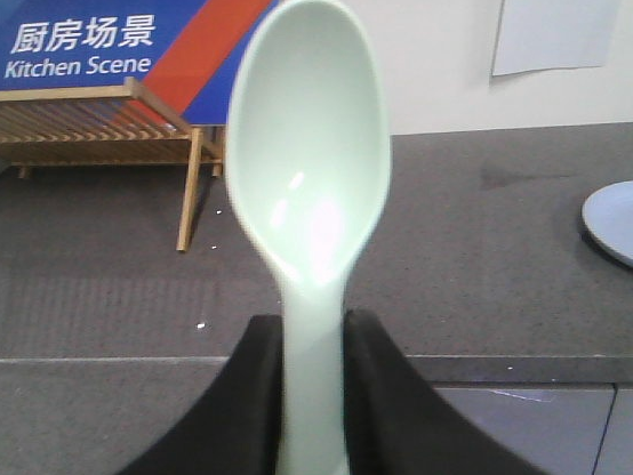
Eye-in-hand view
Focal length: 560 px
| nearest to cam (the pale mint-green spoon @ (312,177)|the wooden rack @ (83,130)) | the pale mint-green spoon |
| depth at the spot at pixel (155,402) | 66.1 cm |
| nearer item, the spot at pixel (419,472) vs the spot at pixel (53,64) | the spot at pixel (419,472) |
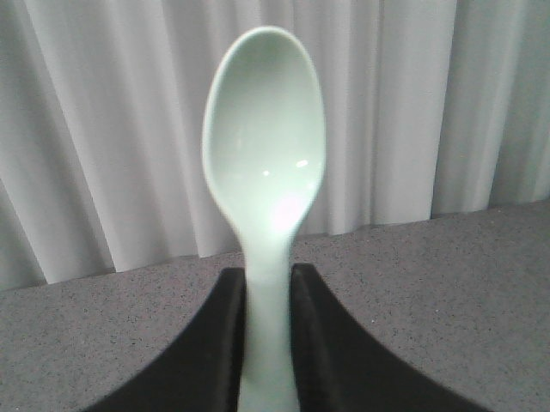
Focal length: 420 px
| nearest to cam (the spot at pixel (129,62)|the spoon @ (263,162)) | the spoon @ (263,162) |
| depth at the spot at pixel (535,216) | 77.2 cm |
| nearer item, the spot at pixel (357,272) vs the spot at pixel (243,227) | the spot at pixel (243,227) |
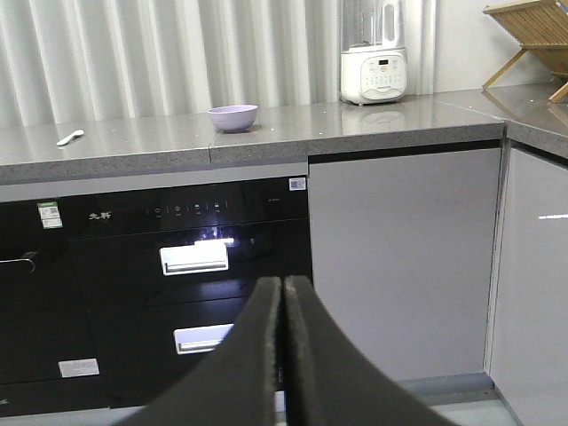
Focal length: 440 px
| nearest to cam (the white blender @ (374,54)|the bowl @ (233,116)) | the bowl |
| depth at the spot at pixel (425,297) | 119.1 cm |
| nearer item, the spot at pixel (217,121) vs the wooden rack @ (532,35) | the spot at pixel (217,121) |
